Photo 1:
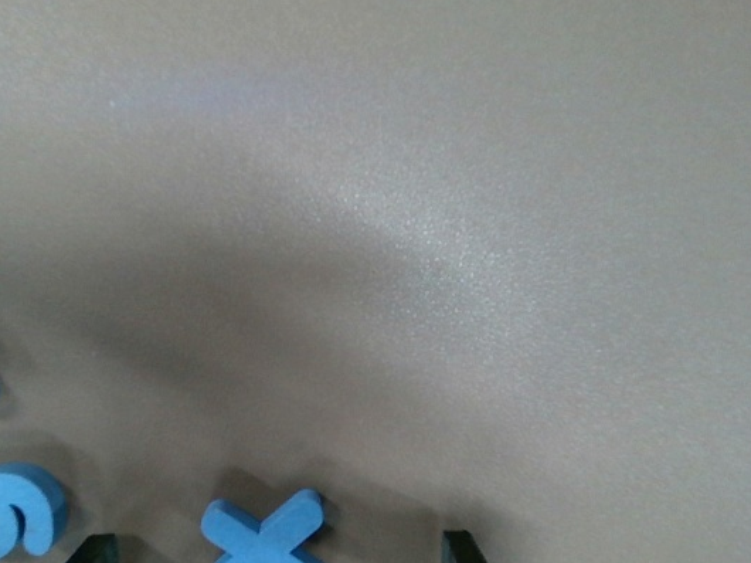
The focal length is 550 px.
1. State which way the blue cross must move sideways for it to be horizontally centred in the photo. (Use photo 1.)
right
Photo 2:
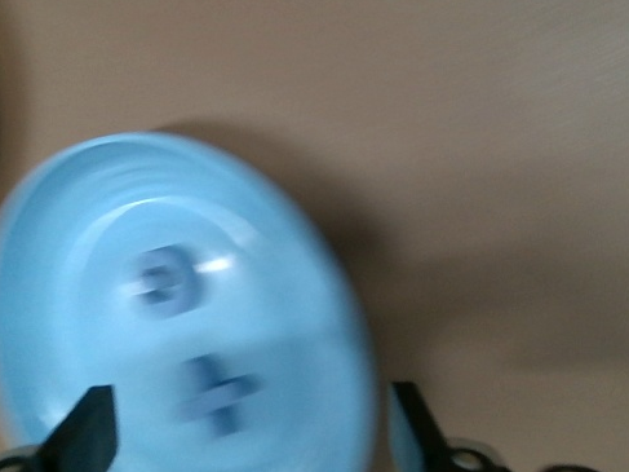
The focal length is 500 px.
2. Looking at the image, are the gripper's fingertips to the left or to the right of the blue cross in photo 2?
right
